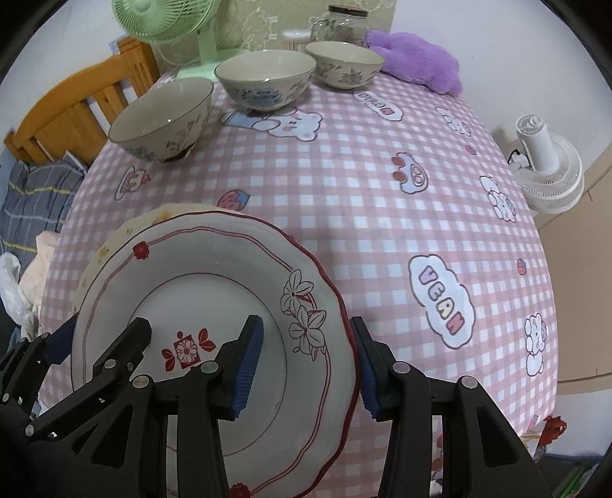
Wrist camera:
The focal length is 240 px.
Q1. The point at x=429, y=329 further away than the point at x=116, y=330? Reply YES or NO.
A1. YES

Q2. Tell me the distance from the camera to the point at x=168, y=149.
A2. around 18.7 cm

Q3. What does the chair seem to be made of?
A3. The chair seems to be made of wood.

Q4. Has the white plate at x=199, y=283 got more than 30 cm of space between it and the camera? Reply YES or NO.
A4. NO

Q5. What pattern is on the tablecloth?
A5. It has a pink and white checked pattern with cartoon pictures.

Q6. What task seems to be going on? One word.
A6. Stacking

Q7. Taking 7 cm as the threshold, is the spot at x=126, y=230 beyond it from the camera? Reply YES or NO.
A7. YES

